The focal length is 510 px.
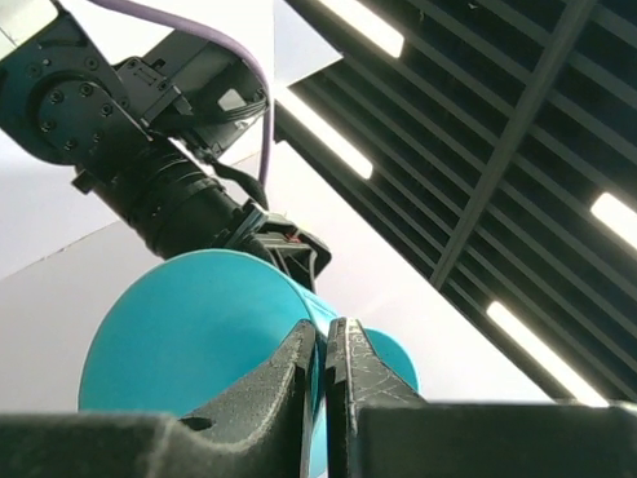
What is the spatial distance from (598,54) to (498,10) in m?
0.359

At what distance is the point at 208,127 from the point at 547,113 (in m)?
1.761

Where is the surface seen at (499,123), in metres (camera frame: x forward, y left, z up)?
(1.973, -0.711, 0.453)

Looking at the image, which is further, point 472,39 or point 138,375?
point 472,39

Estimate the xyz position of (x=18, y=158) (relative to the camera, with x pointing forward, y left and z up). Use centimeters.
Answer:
(69.1, 38.9, 10.4)

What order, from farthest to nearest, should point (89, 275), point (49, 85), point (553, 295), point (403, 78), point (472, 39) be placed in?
point (403, 78) → point (553, 295) → point (472, 39) → point (89, 275) → point (49, 85)

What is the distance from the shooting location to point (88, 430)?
0.107 feet

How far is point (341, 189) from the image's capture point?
3011 millimetres

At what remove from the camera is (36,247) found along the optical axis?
803 millimetres

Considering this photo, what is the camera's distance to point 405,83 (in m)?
2.298

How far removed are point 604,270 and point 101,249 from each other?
1778mm

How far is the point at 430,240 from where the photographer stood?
261.4 centimetres

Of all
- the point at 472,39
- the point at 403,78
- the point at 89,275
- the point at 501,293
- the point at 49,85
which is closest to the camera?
the point at 49,85

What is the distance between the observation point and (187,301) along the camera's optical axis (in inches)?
6.57

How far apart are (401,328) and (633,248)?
1.372m

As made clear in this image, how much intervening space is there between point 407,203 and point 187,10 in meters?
2.063

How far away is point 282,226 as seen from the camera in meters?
0.343

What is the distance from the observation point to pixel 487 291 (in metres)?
2.500

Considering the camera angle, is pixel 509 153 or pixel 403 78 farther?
pixel 403 78

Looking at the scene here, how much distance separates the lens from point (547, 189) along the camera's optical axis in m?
1.958

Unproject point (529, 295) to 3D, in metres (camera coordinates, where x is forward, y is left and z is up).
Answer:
(2.299, -0.984, -0.262)

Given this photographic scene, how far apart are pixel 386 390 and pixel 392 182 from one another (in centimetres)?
258.2

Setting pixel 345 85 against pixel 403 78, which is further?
pixel 345 85
